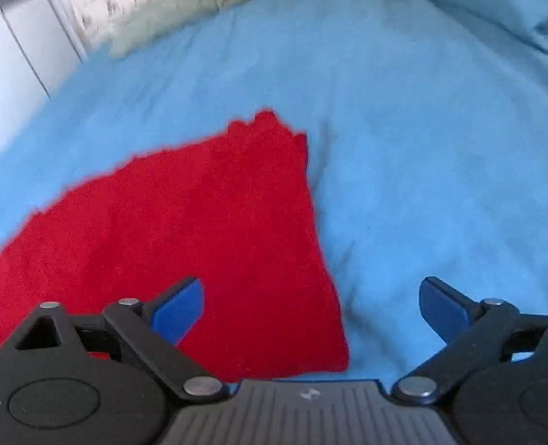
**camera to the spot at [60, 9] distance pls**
54.5 inches.

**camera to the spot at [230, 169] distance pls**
12.0 inches.

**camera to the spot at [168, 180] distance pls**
13.2 inches.

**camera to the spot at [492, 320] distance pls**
2.9 inches.

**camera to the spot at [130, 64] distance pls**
34.5 inches.

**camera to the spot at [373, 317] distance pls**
6.8 inches.

